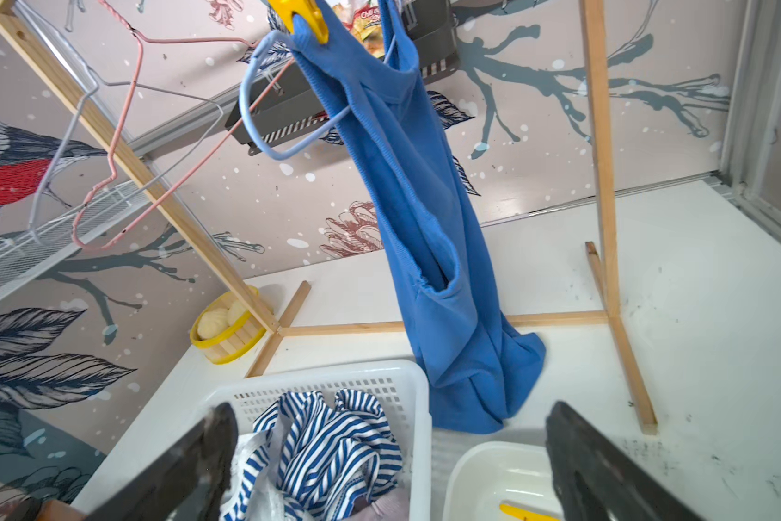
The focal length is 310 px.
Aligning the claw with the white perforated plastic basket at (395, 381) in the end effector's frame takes 0.01 meters right and 0.22 meters down.
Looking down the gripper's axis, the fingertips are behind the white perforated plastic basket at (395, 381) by 0.20 meters.
